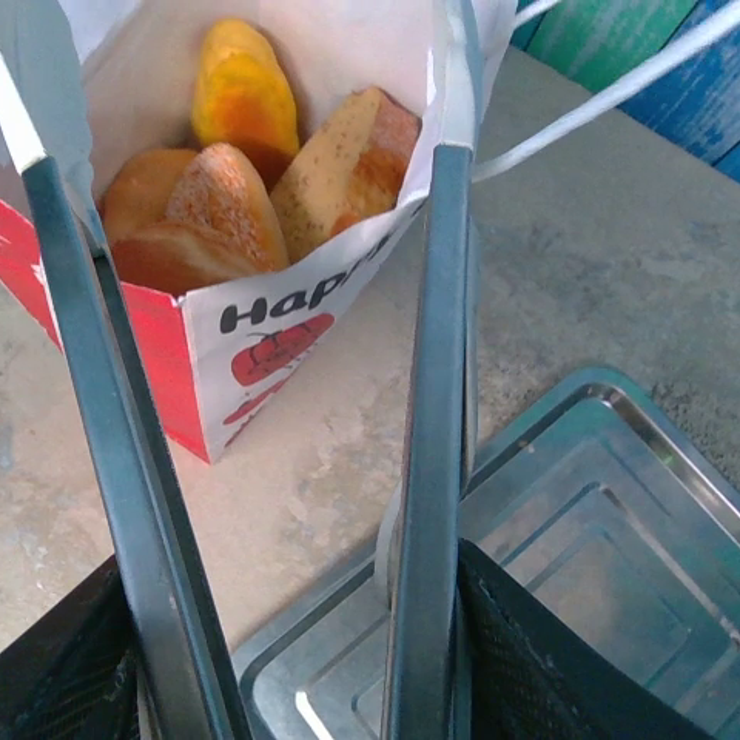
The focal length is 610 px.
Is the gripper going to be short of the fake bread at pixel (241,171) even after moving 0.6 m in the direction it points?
no

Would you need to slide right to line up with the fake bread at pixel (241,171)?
no

